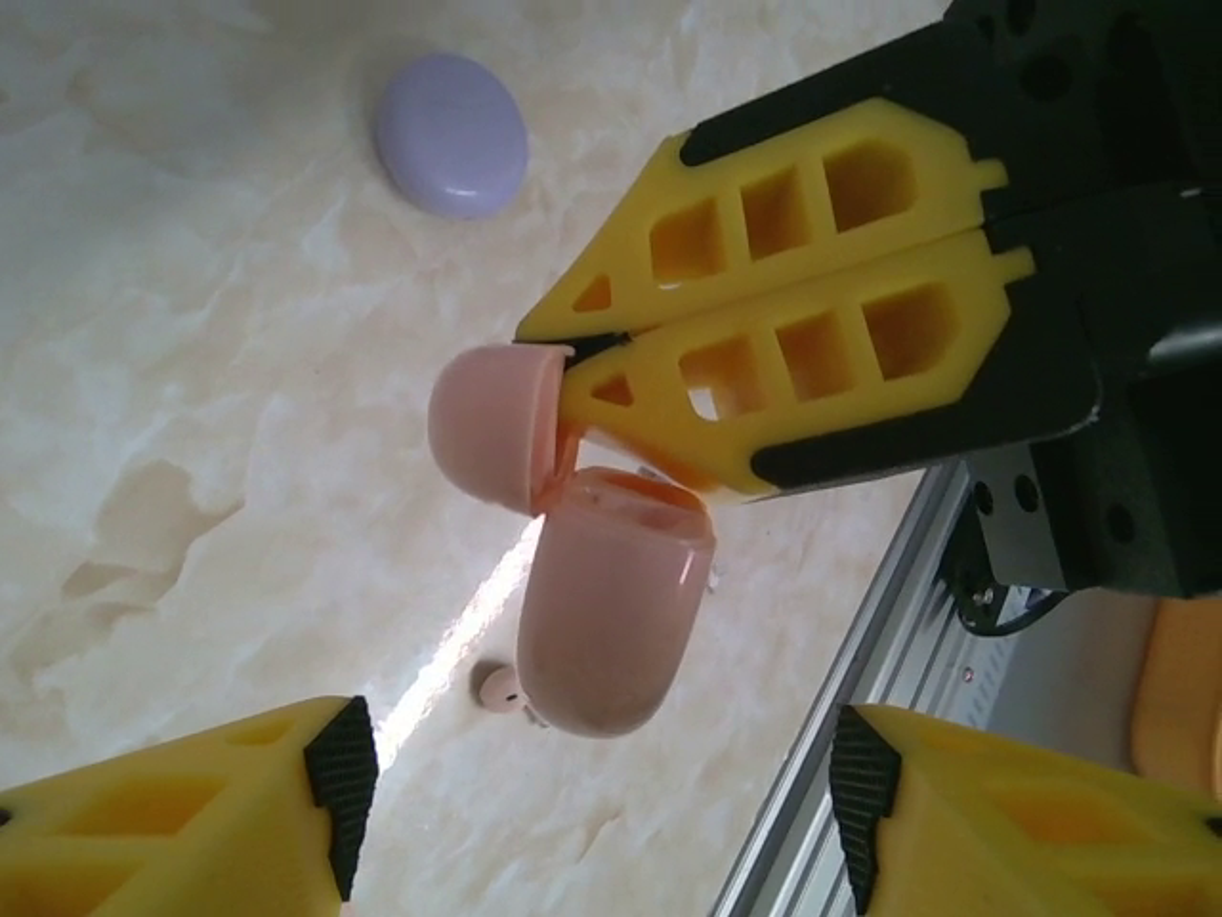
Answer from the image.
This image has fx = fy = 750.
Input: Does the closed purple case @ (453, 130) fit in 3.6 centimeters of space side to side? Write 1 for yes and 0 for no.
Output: 0
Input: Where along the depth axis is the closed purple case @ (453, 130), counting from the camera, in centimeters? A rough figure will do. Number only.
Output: 23
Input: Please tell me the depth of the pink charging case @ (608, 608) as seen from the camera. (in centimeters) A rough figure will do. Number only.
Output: 8
